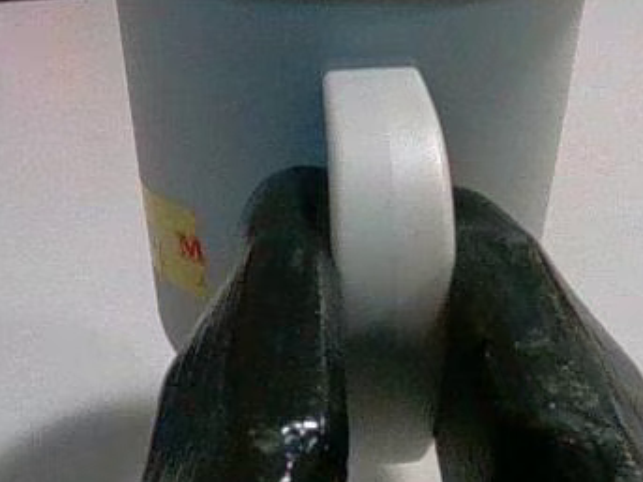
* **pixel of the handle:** <390, 252>
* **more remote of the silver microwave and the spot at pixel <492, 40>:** Not in this picture
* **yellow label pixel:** <173, 241>
